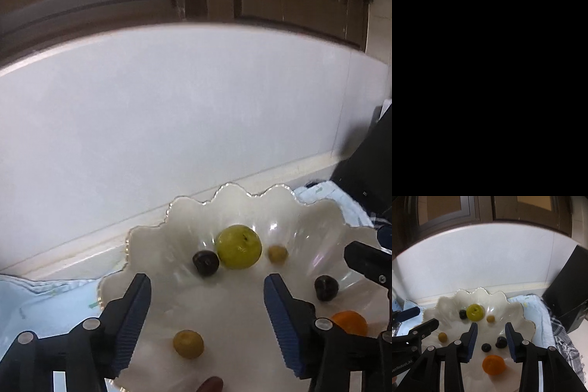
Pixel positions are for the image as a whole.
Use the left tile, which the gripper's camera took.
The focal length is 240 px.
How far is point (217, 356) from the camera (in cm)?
19.2
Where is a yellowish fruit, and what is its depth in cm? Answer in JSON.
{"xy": [188, 344], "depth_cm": 18.3}
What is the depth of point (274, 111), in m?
0.263
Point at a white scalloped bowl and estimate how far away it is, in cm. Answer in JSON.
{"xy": [147, 233], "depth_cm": 23.0}
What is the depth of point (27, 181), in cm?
16.8
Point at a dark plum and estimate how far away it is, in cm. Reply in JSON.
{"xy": [206, 262], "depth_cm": 24.5}
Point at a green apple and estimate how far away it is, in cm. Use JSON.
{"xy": [238, 246], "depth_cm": 23.8}
